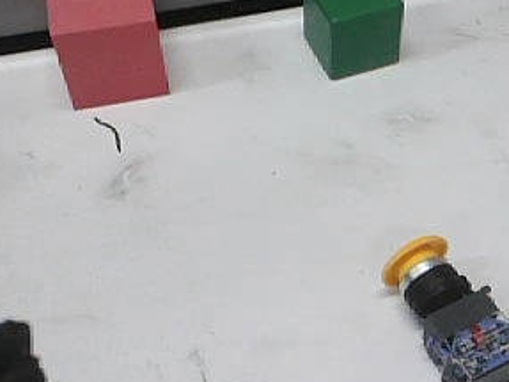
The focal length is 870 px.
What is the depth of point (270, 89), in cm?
55.0
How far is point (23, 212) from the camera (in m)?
0.486
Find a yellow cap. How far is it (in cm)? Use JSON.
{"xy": [421, 249], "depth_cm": 43.0}
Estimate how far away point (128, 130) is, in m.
0.526
